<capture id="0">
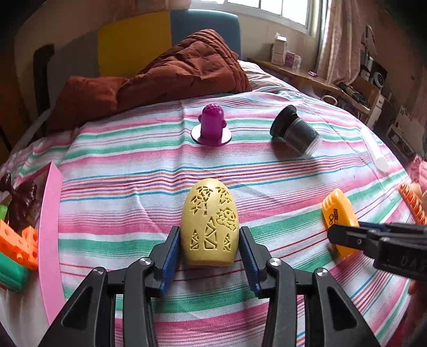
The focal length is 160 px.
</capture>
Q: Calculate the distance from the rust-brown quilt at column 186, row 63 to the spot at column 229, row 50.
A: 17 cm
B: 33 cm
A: A: 17 cm
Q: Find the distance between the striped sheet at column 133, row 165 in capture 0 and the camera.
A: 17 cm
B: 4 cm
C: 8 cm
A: A: 17 cm
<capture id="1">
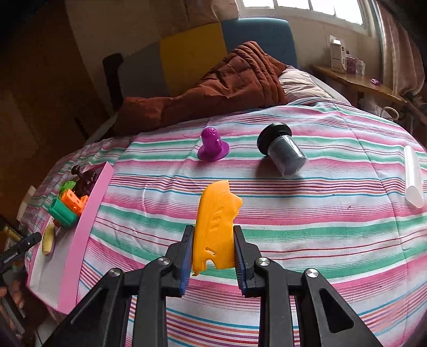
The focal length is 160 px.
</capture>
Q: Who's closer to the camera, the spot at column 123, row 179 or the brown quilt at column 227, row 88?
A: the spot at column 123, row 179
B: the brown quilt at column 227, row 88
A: A: the spot at column 123, row 179
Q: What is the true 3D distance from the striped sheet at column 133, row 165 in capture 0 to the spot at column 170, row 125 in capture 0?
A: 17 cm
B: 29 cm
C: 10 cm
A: C: 10 cm
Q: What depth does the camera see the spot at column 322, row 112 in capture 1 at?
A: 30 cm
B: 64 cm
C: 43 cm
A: A: 30 cm
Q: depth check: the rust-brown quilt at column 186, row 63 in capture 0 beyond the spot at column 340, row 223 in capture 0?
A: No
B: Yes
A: B: Yes
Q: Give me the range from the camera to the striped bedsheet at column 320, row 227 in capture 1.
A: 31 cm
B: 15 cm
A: B: 15 cm
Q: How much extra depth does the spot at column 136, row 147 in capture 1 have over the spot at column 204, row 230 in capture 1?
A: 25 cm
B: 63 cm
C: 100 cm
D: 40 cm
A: A: 25 cm
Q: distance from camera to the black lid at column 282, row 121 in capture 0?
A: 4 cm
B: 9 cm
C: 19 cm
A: C: 19 cm
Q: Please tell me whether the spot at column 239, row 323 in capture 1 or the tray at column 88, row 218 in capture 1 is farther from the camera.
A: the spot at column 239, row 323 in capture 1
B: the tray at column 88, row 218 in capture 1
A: B: the tray at column 88, row 218 in capture 1
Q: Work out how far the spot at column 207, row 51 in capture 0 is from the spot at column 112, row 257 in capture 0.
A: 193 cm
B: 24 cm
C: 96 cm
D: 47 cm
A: D: 47 cm
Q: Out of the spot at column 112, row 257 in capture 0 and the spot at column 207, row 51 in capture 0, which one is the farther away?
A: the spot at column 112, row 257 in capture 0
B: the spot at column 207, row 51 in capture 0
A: B: the spot at column 207, row 51 in capture 0
